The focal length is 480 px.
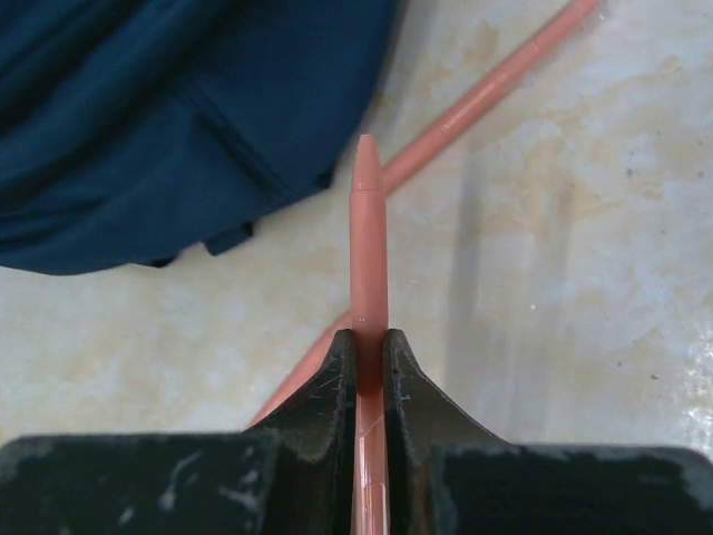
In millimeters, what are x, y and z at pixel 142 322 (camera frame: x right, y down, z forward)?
(-124, 32, 286)

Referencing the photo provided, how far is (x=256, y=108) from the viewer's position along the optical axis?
20.5 cm

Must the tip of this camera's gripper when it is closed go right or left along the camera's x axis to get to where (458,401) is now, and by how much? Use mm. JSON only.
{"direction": "right", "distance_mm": 39}

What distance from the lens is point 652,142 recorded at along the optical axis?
0.18 m

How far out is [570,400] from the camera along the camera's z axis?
0.618ft

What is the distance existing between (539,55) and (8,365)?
369 millimetres

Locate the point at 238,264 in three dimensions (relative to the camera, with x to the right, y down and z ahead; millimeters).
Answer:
(-62, -1, 262)

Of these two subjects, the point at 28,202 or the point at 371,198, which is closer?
the point at 371,198

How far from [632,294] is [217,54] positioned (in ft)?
0.63

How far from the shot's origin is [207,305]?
267 mm

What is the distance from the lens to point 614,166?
190 mm

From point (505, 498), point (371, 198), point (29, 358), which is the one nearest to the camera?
point (505, 498)

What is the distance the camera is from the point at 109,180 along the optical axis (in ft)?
0.68

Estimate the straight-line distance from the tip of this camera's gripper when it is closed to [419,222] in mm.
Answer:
88

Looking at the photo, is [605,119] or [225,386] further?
[225,386]

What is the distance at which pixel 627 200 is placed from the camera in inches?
7.35

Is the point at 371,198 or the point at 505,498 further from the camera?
the point at 371,198

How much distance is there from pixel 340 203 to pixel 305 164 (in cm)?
2.8

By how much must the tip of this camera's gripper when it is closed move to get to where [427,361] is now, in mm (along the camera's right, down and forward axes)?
(26, 21, 66)

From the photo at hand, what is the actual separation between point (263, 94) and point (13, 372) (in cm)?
26.3

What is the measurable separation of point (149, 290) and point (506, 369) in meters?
0.20

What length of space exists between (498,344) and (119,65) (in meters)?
0.18

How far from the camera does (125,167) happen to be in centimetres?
20.5

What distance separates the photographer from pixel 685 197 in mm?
178

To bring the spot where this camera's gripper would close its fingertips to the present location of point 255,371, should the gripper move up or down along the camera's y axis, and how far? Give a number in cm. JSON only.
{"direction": "down", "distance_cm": 3.2}

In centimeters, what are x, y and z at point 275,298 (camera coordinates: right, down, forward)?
(-4.1, 1.6, 25.0)

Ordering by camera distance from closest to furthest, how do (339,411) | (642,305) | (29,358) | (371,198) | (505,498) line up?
(505,498), (339,411), (371,198), (642,305), (29,358)
